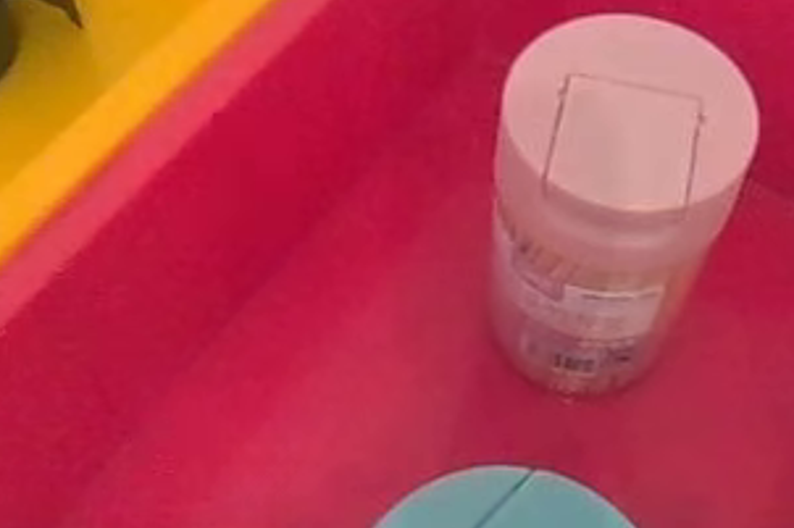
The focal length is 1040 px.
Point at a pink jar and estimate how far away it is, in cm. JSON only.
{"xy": [627, 153], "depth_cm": 19.1}
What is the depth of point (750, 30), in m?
0.25
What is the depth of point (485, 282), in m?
0.27
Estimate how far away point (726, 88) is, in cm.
19.8
